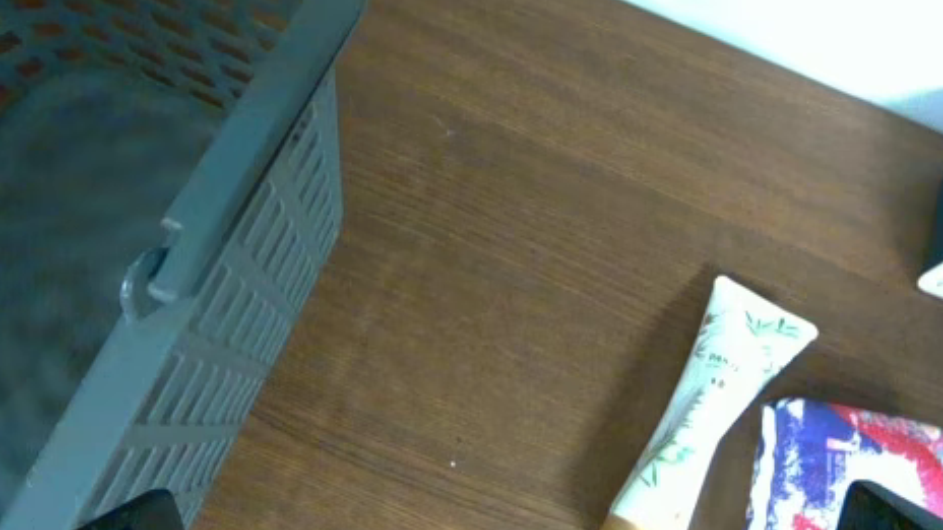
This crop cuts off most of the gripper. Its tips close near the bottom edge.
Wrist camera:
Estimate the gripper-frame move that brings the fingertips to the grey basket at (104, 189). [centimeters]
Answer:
The gripper should go 26.7 centimeters to the left, 5.6 centimeters down and 34.0 centimeters forward.
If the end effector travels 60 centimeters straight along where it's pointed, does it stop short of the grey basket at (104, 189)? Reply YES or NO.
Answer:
NO
